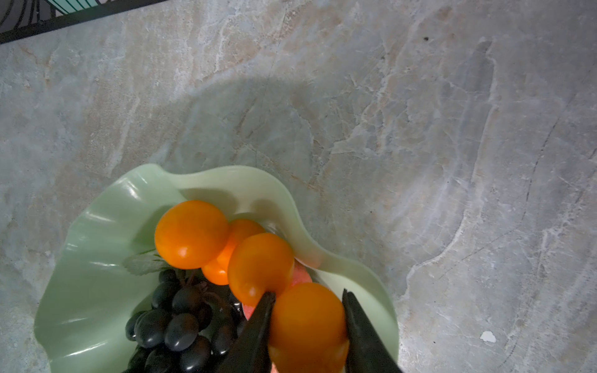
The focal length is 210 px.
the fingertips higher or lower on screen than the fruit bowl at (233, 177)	lower
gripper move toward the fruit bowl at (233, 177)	left 3.5 centimeters / up 4.3 centimeters / forward 3.4 centimeters
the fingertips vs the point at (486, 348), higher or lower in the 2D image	higher
